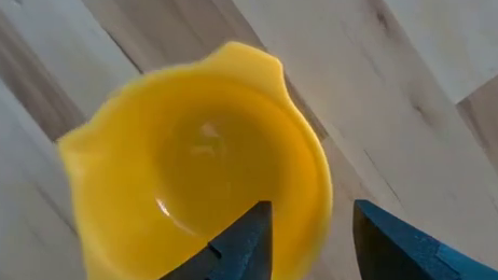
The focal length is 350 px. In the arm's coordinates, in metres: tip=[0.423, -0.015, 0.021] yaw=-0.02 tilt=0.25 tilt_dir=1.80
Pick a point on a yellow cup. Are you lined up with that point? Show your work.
Yellow cup: at (196, 147)
Where the gripper would land: (317, 214)
Gap right in the image ≈ -0.044 m
Gap up in the image ≈ 0.019 m
Image right, in the arm's axes = (cos(yaw), sin(yaw)) = (cos(-0.02), sin(-0.02)) = (1.000, -0.020)
Image up, in the arm's axes = (-sin(yaw), cos(yaw)) = (0.020, 1.000)
Move = gap right * image right + gap up * image up = -0.044 * (1.000, -0.020) + 0.019 * (0.020, 1.000) = (-0.044, 0.020) m
Goal = tip + move = (0.423, -0.015) + (-0.044, 0.020) = (0.379, 0.005) m
Distance to move = sqrt((-0.044)^2 + 0.020^2) = 0.048 m
Lined up (within 0.02 m)? 0.048 >= 0.02, so no
